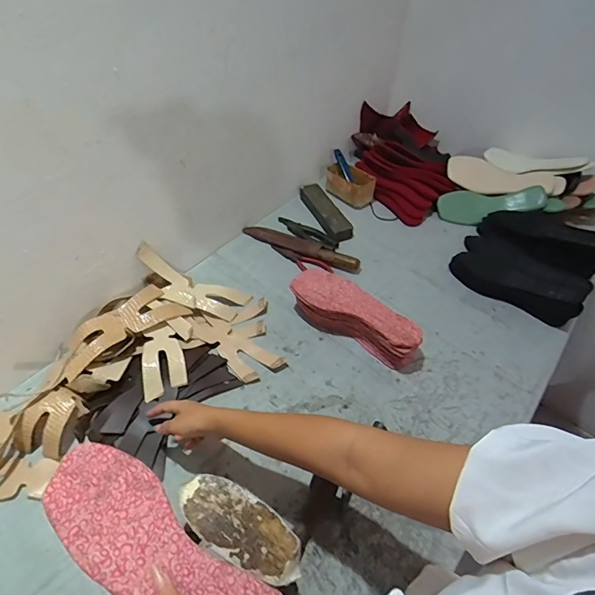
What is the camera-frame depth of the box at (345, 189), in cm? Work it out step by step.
Edges: (325, 186), (375, 186)
Actual size across the line of sight ≈ 12.6 cm
Size in pixels = 375 - 325 = 50 px
Focal length ≈ 420 px
Distance from the camera = focal length · actual size / size in pixels = 420 · 12.6 / 50 = 105.8 cm
